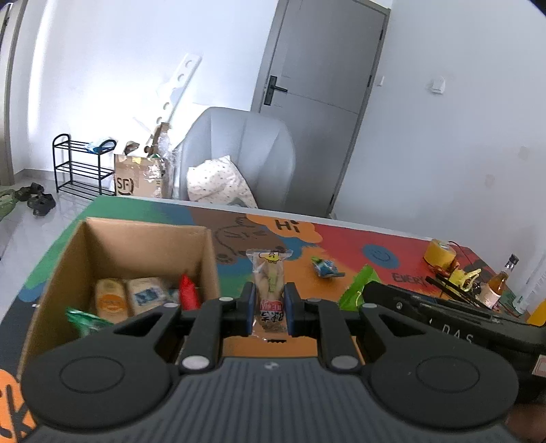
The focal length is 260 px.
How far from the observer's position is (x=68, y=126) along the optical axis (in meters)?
1.56

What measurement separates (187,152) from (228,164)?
172mm

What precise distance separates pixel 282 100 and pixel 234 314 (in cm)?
190.3

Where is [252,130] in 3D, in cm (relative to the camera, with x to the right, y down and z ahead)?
(-7.9, -42.0, 103.2)

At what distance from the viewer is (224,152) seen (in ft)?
3.38

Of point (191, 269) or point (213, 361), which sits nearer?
point (213, 361)

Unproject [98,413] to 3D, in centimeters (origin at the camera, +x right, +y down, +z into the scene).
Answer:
(-3.7, 4.0, 3.4)

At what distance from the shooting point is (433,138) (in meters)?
1.04

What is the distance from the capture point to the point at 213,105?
5.541 feet

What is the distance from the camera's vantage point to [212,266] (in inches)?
9.15

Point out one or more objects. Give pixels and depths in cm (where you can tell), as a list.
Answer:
- yellow tape roll [440, 251]: 51.9 cm
- clear-wrapped snack stick [269, 282]
- open cardboard box [143, 238]: 26.3 cm
- green pack [356, 286]: 20.6 cm
- small bottle [498, 282]
- dotted pillow [219, 182]: 95.7 cm

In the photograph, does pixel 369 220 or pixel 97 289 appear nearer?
pixel 97 289

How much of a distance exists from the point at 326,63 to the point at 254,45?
55.4 centimetres

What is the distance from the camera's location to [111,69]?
1402mm

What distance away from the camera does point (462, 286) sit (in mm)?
454

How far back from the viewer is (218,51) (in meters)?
1.48

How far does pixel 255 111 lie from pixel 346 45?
2.959ft

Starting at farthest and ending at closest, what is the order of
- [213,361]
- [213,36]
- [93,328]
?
[213,36], [93,328], [213,361]
